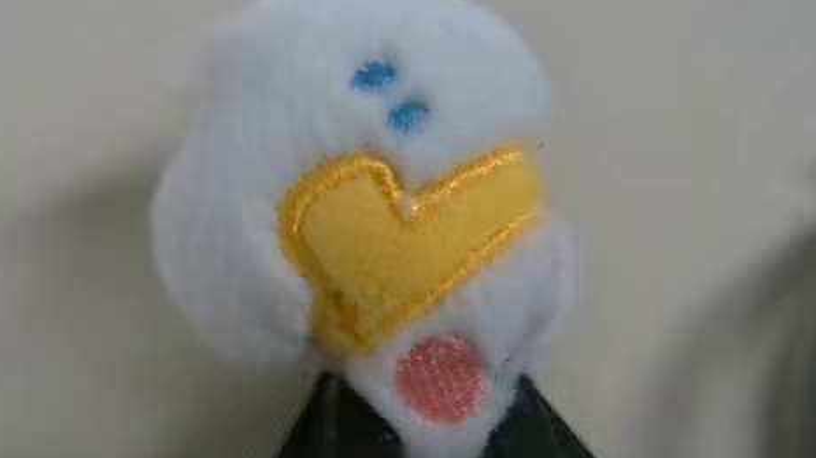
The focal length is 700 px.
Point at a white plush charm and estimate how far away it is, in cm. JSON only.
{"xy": [355, 181], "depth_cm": 7.4}
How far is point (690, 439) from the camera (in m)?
0.102
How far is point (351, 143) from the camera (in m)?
0.074
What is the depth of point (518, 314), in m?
0.075
